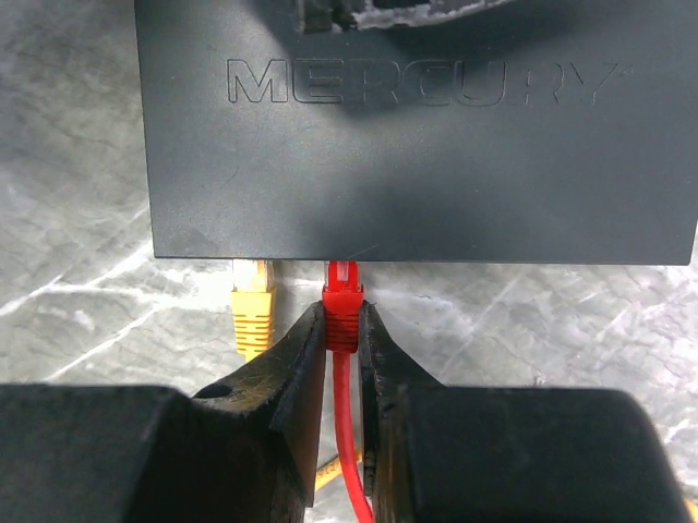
est. distance the spot at [452, 305] to the switch near [436, 174]	56 millimetres
camera-nearest of the spot at [98, 290] and the switch near [436, 174]	the switch near [436, 174]
the spot at [452, 305] distance from lens	155 millimetres
the spot at [349, 374] distance to camera	150 millimetres
depth of the spot at [28, 252]	154 millimetres
lens-to-spot at [419, 275] distance	153 millimetres
